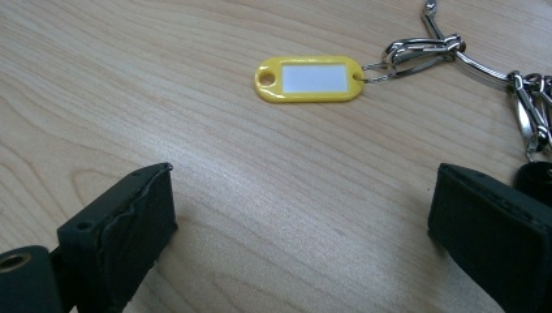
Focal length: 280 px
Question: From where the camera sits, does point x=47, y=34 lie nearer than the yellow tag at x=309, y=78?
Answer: no

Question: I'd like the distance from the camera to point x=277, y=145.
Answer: about 11 cm

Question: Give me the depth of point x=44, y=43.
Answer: about 14 cm

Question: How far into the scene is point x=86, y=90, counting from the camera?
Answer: about 13 cm

